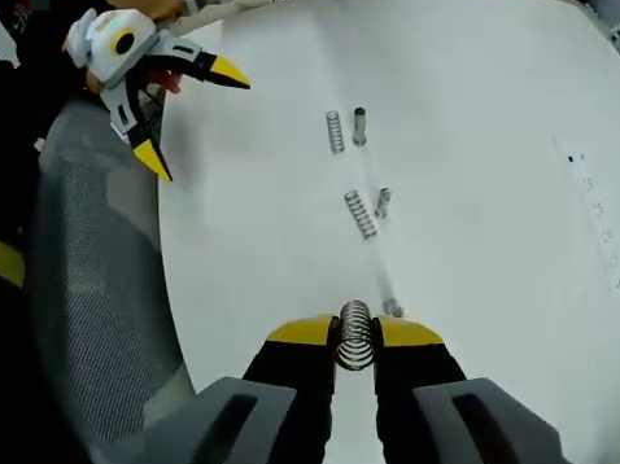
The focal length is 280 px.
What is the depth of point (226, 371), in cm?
23.5
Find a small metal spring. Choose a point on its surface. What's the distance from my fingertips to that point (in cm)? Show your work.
Where the fingertips would meet: at (357, 324), depth ≈ 12.5 cm
Small metal spring: at (354, 200), depth ≈ 29.6 cm
Forward = object depth − fingertip depth = 29.6 − 12.5 = 17.1 cm
Right of the fingertips ≈ 0.2 cm
Down from the fingertips ≈ -6.1 cm
Total distance = √(forward² + right² + down²) = √(17.1² + 0.2² + (-6.1)²) = 18.2 cm
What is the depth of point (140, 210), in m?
0.30
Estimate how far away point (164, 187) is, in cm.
30.7
